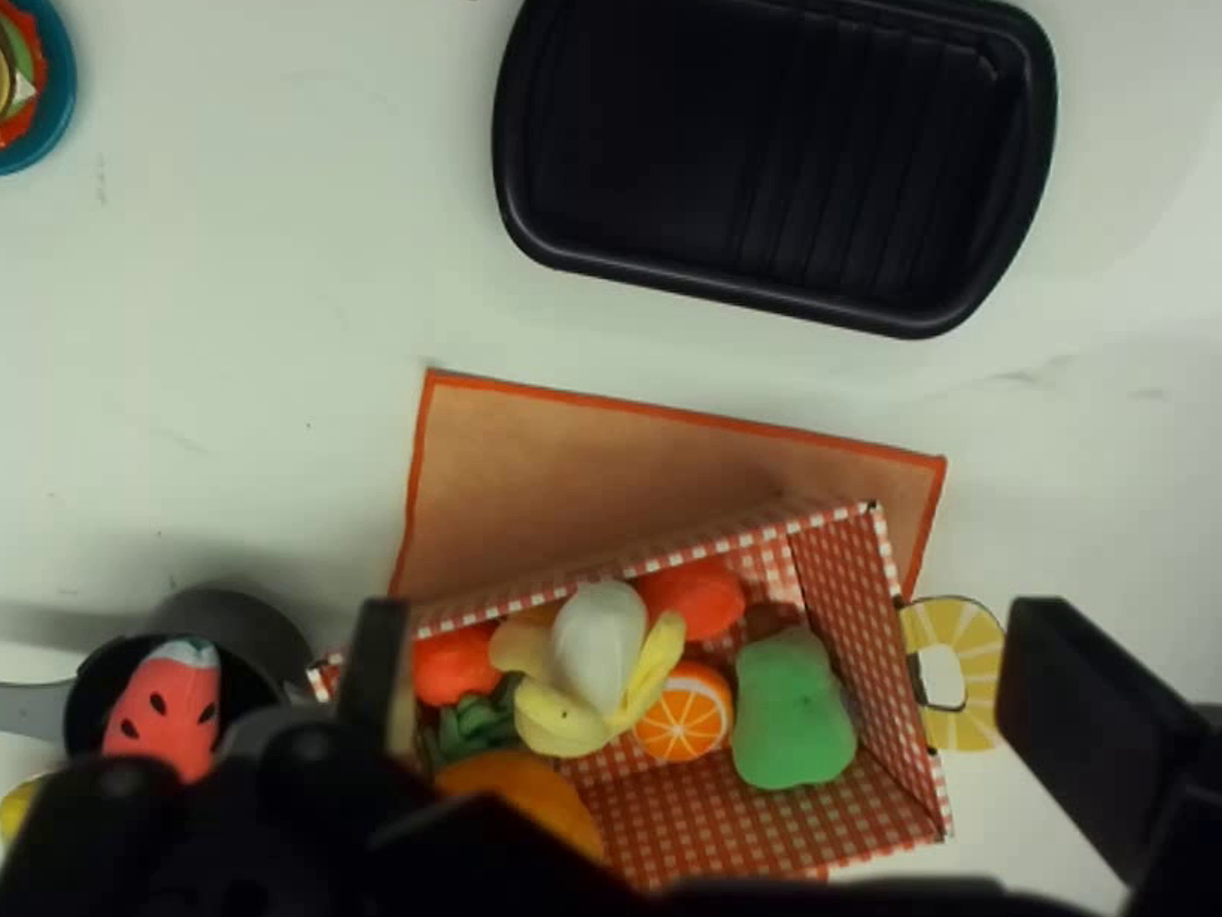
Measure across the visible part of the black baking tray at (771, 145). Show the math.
Physical span ≈ 26.1 cm
Opposite edges: (499, 77), (1042, 188)
Span in pixels = √((1042 - 499)² + (188 - 77)²) = 554 px
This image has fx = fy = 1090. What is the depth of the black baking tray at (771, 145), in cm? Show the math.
Depth = focal length · physical span / span in pixels = 1090 · 26.1 / 554 = 51.4 cm
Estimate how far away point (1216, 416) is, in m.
0.572
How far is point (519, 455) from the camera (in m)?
0.579
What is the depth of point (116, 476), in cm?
58.4
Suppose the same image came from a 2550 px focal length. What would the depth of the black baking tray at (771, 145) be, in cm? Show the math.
Depth = focal length · physical span / span in pixels = 2550 · 26.1 / 554 = 120.1 cm
